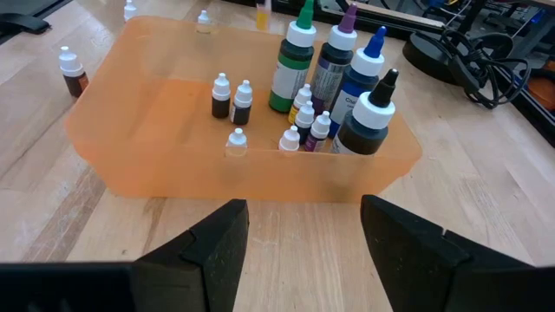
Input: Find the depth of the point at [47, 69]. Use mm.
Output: roughly 298mm
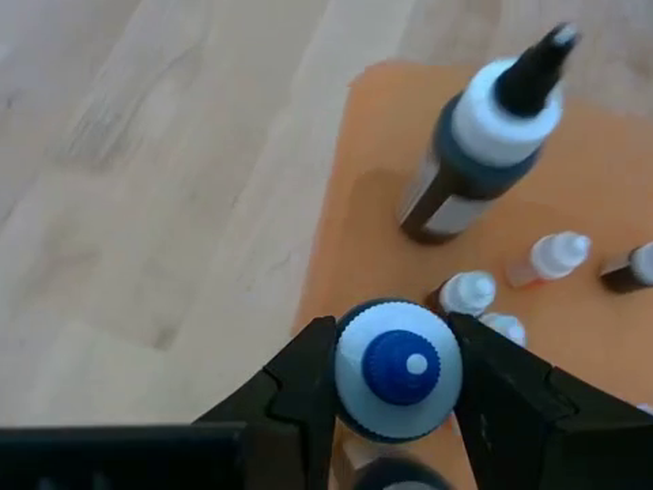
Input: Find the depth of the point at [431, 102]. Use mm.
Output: roughly 232mm
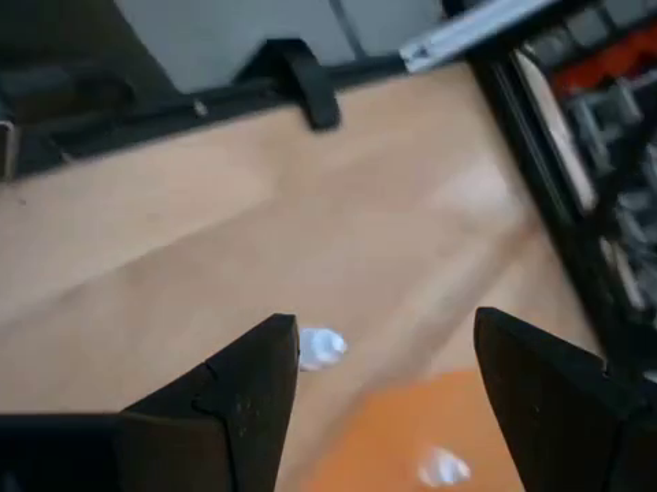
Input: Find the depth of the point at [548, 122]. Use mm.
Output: roughly 429mm
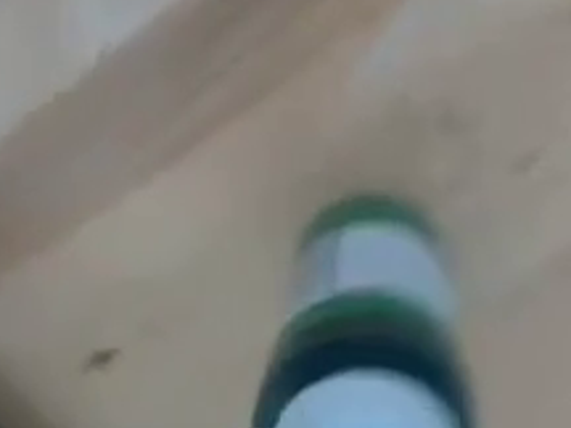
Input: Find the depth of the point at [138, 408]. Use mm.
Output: roughly 229mm
